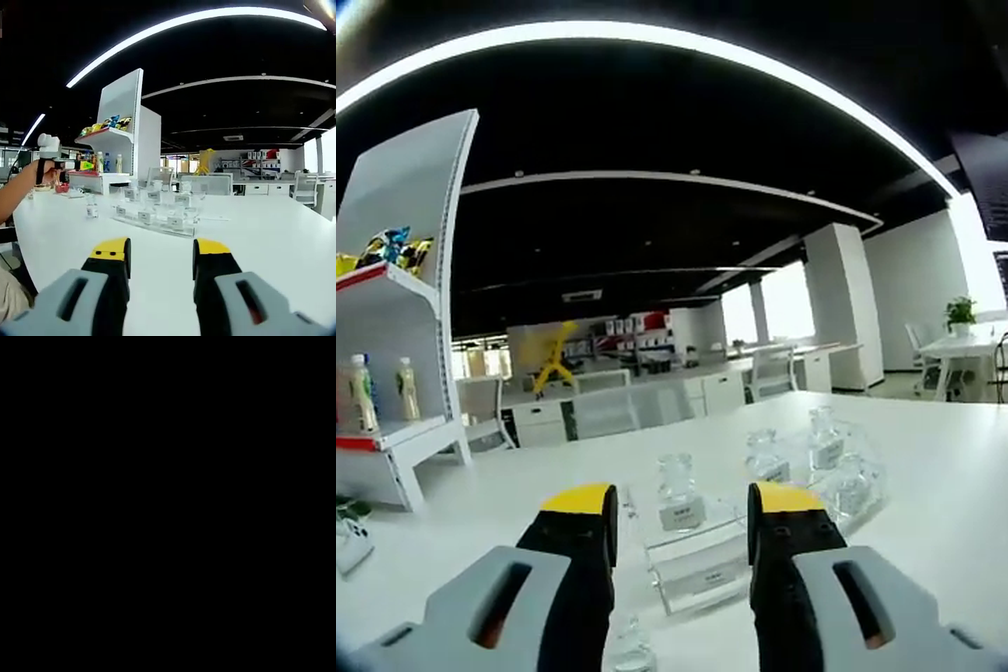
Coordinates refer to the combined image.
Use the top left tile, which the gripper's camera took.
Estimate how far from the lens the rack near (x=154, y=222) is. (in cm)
About 45.7 cm.
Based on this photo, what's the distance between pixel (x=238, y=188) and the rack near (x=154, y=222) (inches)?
~93.9 in
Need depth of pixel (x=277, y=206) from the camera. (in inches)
About 25.2 in from the camera.
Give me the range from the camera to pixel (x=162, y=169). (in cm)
Its depth is about 232.6 cm.
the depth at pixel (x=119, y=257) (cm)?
7.7 cm, roughly.
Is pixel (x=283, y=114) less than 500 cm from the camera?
Yep
